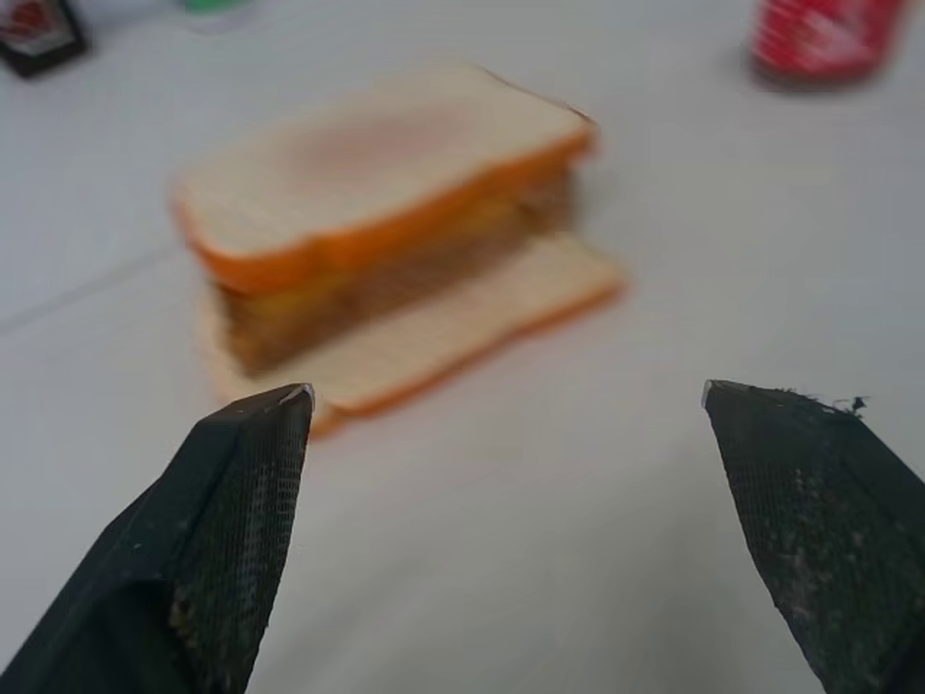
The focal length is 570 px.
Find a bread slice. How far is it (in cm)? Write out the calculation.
Pixel: (341, 187)
Edges: (193, 249), (551, 101)
Apparent size = √((551 − 193)² + (249 − 101)²) = 387 px
True size ≈ 13.4 cm
Depth = focal length × true size / apparent size = 570 × 13.4 / 387 = 19.7 cm
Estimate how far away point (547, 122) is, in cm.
19.8
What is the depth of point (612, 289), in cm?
19.2
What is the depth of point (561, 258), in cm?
19.1
